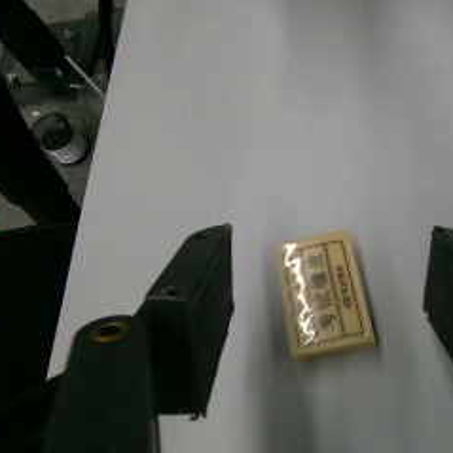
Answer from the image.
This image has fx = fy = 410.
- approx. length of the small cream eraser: 33mm
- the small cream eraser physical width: 22mm
